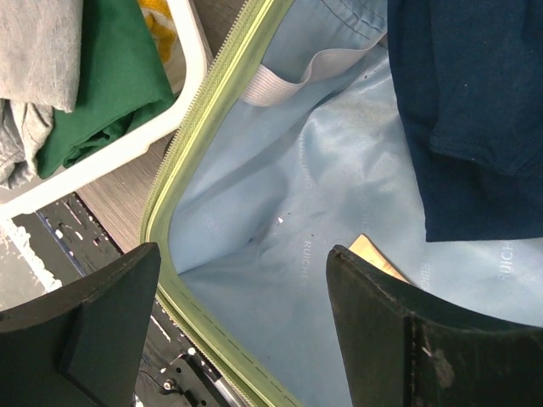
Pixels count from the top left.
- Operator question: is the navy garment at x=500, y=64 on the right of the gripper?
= yes
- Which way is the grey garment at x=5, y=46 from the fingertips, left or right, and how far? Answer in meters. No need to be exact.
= 0.18 to the left
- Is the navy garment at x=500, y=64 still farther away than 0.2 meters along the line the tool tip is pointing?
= no
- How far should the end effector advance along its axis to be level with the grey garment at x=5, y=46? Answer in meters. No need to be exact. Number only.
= 0.19
